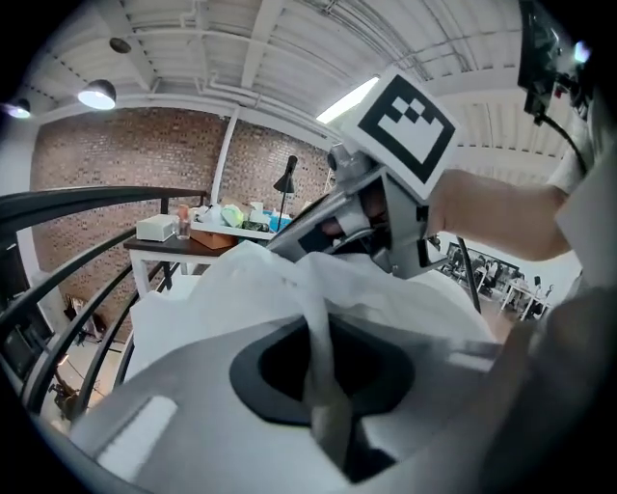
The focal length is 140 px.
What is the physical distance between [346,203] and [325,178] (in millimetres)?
3345

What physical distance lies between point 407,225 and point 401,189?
0.024m

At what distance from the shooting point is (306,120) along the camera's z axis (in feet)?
7.071

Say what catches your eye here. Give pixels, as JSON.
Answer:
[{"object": "pillowcase", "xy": [288, 288]}]

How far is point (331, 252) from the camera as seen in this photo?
0.109 meters

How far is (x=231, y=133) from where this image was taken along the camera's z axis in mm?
1912

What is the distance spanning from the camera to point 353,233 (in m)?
0.103

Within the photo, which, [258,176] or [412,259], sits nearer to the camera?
[412,259]

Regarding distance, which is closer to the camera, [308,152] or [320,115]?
[320,115]

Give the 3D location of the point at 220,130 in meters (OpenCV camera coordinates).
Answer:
(-1.585, -1.954, 1.895)

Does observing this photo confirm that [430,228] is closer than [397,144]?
No

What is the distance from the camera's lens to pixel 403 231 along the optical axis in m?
0.086

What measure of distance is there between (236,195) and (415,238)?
282.9 cm

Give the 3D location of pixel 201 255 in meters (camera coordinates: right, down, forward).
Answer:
(-0.470, 0.049, 0.536)

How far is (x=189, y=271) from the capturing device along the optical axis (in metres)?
1.422

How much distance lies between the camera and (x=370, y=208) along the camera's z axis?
0.094 meters

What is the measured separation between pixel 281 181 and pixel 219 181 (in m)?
1.967

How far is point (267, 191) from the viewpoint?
261.1 cm
